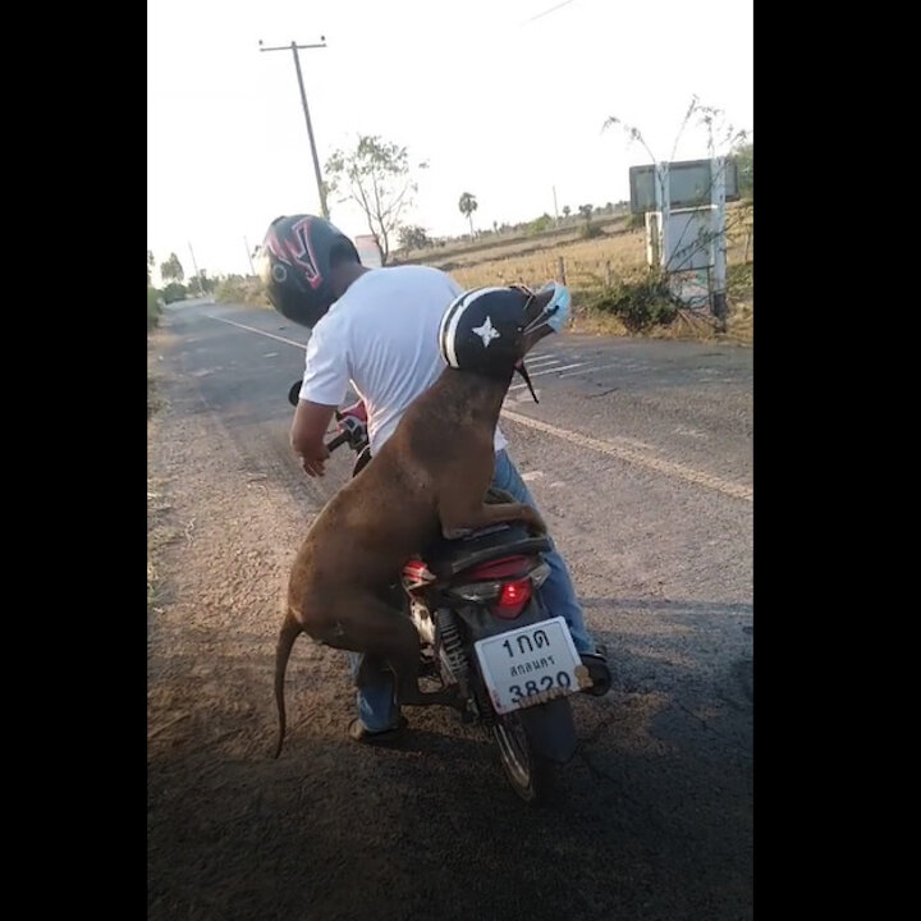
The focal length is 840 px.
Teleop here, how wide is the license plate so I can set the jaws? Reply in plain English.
For the license plate, the width is 0.2 m.

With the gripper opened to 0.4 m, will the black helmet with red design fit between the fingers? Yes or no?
Yes

